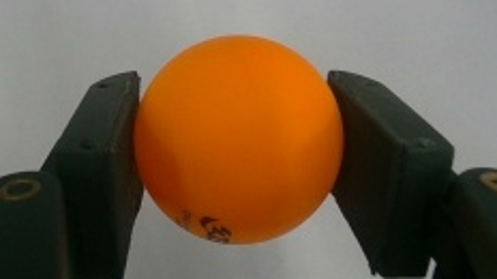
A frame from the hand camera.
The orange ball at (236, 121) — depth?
8.8 cm
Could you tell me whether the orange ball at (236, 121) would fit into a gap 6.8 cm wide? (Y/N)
Y
